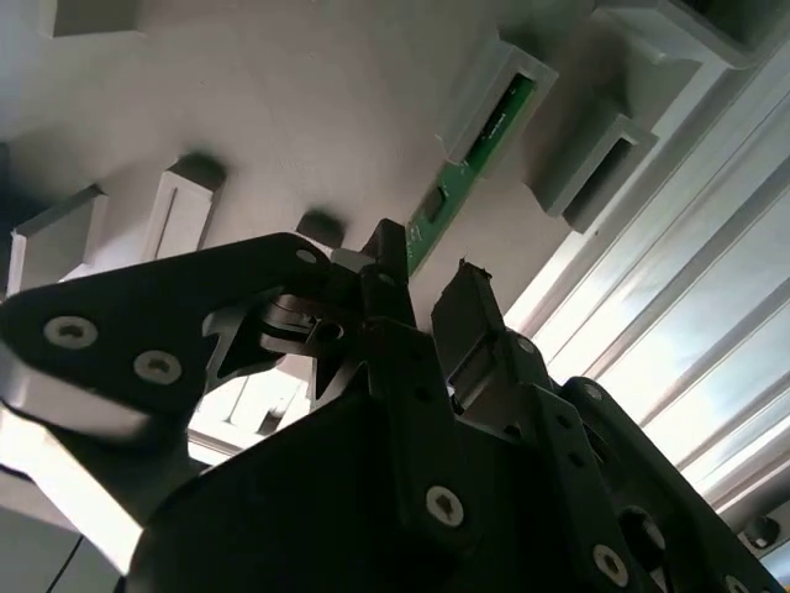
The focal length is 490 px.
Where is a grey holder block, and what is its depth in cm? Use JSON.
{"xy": [503, 61], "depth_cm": 13.2}
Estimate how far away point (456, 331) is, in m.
0.142
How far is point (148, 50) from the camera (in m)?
0.153
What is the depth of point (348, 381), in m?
0.100
